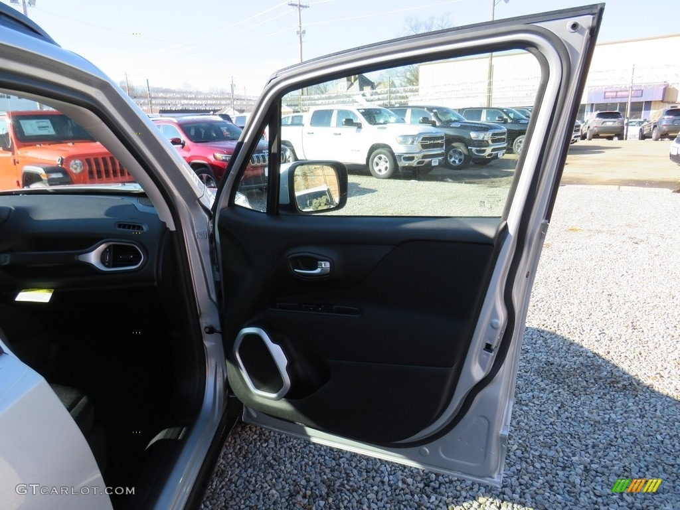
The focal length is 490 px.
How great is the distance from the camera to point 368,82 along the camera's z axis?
176 centimetres

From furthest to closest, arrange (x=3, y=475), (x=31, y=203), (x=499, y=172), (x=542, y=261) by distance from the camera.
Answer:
(x=542, y=261), (x=31, y=203), (x=499, y=172), (x=3, y=475)

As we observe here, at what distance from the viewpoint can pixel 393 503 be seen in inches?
88.9

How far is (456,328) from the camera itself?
64.9 inches

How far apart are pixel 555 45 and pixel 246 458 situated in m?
2.30

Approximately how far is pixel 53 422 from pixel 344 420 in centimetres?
97

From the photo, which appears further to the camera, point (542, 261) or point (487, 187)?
point (542, 261)

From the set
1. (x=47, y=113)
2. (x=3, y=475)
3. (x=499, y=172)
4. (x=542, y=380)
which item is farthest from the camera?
(x=47, y=113)

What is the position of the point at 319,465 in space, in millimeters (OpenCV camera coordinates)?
(-108, 1086, 2508)

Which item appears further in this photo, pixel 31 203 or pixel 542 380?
pixel 542 380

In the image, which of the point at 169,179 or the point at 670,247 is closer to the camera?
the point at 169,179

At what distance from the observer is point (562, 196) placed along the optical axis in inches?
396

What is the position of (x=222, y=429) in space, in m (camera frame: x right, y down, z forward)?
(-0.51, 0.75, 2.09)

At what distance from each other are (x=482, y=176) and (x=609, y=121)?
30.5 meters

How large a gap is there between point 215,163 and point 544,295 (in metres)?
7.25

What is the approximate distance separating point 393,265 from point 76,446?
109cm

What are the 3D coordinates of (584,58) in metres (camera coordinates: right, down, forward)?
(0.69, -0.55, 1.37)

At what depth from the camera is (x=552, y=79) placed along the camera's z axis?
1.41m

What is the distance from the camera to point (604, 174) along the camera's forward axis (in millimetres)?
13172

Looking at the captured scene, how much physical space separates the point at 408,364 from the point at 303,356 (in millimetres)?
411

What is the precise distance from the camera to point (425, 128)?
1.74 m

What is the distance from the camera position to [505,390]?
1652 mm

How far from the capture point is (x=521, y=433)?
2.72 m
